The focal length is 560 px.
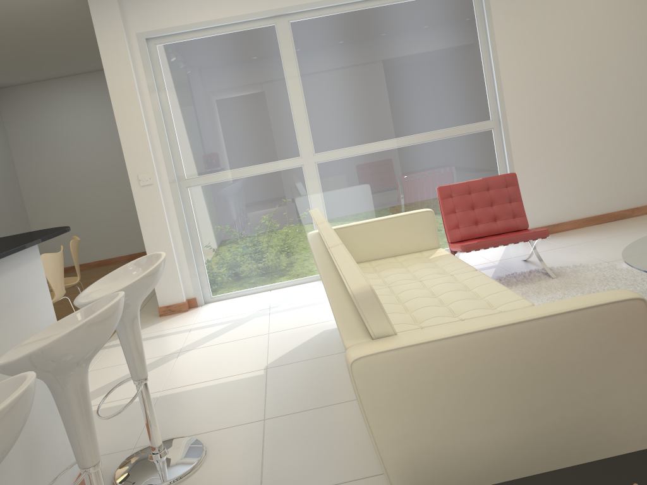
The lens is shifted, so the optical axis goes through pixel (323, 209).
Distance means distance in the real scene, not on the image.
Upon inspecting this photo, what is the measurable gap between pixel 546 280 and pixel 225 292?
3048 mm

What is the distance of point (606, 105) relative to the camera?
572cm

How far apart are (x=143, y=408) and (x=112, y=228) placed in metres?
7.38

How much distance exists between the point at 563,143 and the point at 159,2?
423cm

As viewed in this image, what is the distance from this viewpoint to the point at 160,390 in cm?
365

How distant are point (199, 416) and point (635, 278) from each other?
3140 mm

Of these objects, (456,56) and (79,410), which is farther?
(456,56)

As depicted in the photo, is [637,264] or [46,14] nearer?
[637,264]

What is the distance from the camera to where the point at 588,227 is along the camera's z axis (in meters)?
5.82

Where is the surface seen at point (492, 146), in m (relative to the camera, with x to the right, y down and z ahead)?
(1.73, -0.65, 5.74)

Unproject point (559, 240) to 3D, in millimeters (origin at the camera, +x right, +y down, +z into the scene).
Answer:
(2316, 309, 5489)

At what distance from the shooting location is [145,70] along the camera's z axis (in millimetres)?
5319

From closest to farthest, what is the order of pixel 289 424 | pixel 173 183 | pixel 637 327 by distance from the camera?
pixel 637 327 < pixel 289 424 < pixel 173 183

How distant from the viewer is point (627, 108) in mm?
5745

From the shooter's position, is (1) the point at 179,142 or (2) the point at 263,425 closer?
(2) the point at 263,425

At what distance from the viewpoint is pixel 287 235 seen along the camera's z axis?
5.67 meters

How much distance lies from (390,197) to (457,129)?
0.97m

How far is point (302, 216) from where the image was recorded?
5.66 m

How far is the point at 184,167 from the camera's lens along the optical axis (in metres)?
5.51

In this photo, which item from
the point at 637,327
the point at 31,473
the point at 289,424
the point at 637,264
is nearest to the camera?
the point at 637,327

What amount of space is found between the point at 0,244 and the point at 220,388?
63.0 inches

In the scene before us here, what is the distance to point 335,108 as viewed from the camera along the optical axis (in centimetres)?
557

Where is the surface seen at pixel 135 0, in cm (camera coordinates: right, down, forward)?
(-176, -196, 524)
